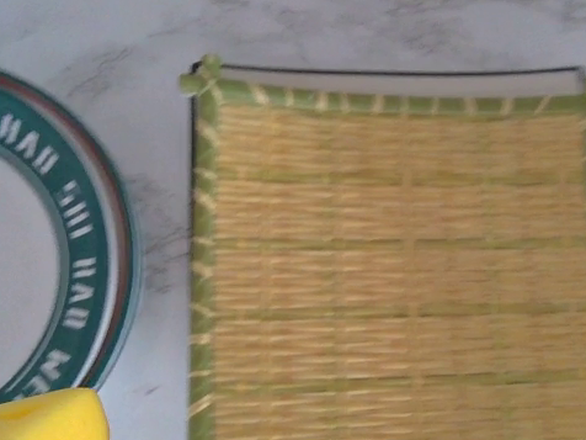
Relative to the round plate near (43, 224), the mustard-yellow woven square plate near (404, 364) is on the right in the image.
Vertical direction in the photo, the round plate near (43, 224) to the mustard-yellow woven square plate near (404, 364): down.
